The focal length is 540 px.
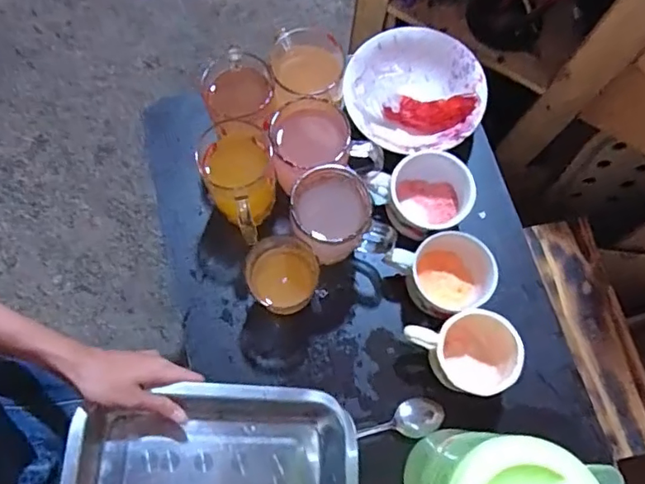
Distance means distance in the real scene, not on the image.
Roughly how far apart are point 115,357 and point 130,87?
1.121 metres

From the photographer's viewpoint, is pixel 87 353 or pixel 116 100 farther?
pixel 116 100

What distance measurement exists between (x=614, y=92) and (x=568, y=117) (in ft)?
0.238

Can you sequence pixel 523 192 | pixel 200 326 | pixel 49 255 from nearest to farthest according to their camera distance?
pixel 200 326 < pixel 523 192 < pixel 49 255

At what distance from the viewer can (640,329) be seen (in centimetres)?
108.5

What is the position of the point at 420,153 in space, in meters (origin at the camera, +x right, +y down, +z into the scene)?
(0.103, -0.094, 0.571)

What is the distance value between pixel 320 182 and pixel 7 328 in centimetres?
29.4

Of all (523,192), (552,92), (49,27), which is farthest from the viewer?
(49,27)

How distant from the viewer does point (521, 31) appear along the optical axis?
72.0 centimetres

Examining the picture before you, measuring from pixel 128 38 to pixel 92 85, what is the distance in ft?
0.534

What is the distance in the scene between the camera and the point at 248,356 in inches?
22.54

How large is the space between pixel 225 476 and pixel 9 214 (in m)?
1.102

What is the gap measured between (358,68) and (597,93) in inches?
11.88

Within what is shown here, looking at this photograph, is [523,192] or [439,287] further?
[523,192]

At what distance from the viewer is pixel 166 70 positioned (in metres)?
1.396

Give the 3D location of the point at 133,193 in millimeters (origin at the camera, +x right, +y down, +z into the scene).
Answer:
(-480, -122, 1332)

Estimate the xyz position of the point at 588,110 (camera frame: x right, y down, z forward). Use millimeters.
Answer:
(349, -174, 720)

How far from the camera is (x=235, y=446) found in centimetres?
52.2

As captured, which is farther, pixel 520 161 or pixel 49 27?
pixel 49 27

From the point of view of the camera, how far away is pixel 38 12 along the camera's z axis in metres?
1.443

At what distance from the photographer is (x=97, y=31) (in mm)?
1452

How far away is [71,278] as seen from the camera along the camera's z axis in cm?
129.8

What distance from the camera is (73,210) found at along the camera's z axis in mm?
1328
